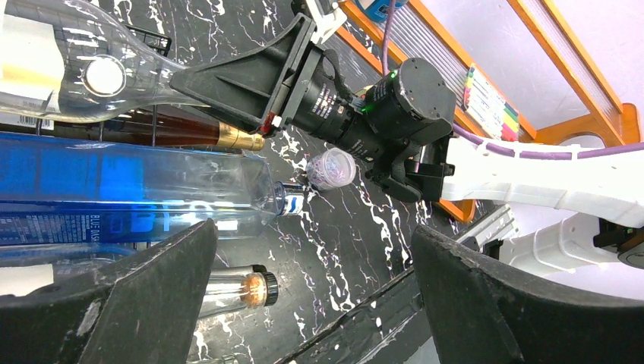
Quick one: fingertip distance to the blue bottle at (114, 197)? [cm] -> around 15.3 centimetres
